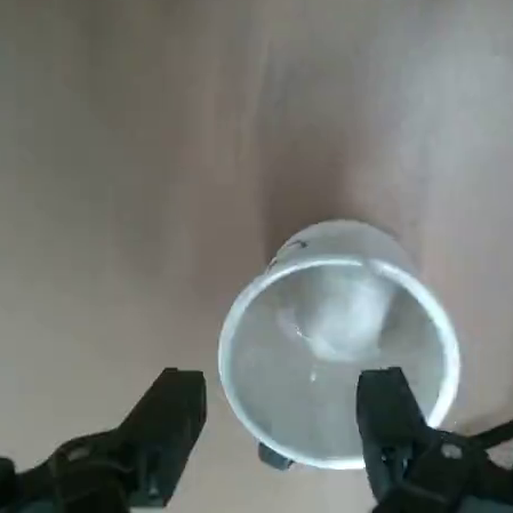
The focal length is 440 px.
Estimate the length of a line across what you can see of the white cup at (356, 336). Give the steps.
Physical size ≈ 9.3 cm
Edge pixels: (237, 416), (428, 289)
Apparent size = √((428 - 237)² + (416 - 289)²) = 229 px
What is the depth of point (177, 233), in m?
0.257
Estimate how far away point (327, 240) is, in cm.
19.5
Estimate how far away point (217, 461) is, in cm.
29.5
